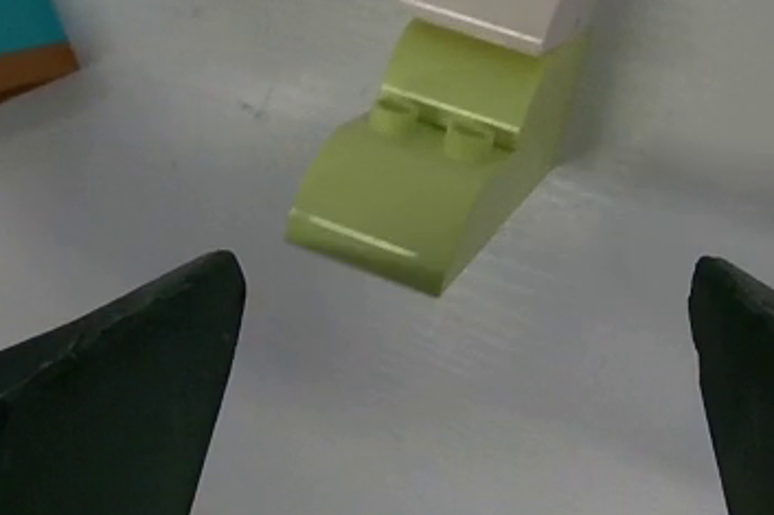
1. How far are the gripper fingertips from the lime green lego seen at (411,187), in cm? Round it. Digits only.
2
